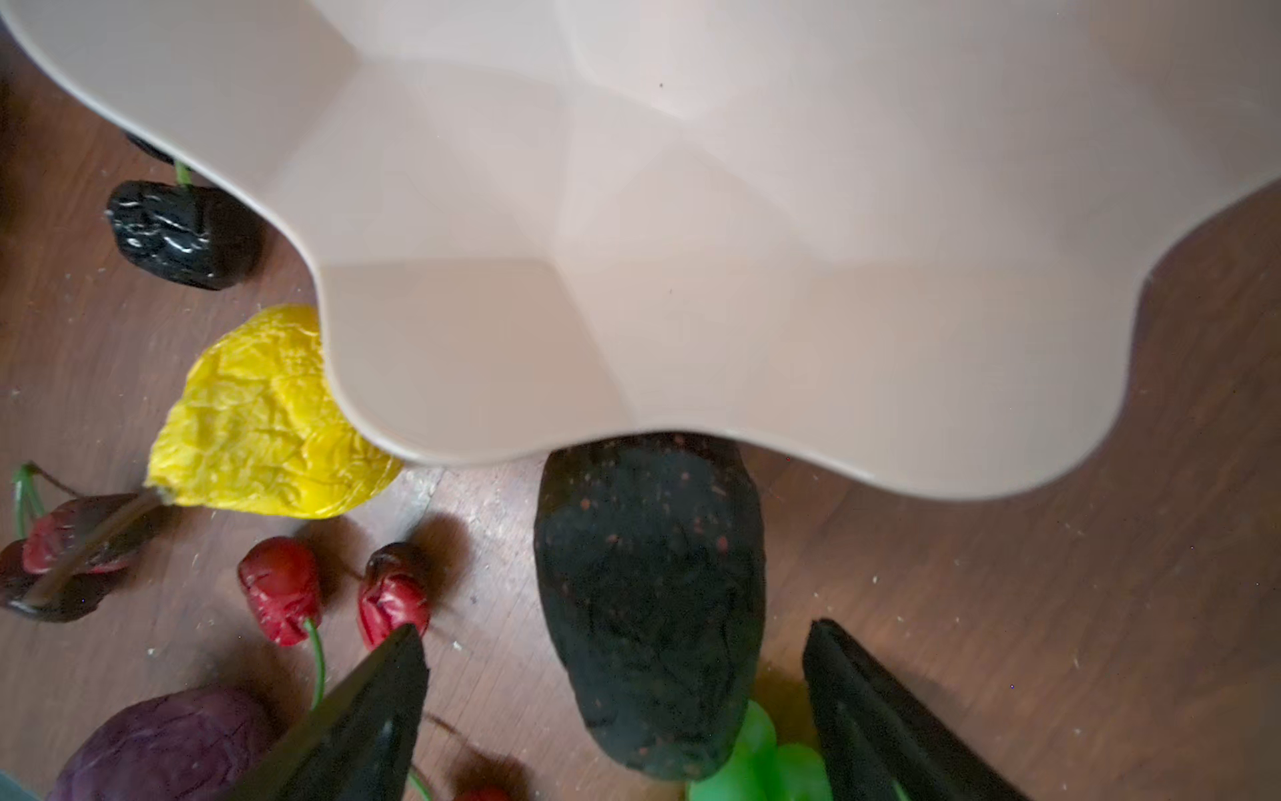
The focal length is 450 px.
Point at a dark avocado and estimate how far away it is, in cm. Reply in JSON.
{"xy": [652, 595], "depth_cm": 8.2}
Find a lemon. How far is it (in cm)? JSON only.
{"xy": [265, 428], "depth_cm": 10.2}
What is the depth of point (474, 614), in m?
0.153
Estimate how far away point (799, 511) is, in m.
0.137
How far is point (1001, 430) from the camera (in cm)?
6.9
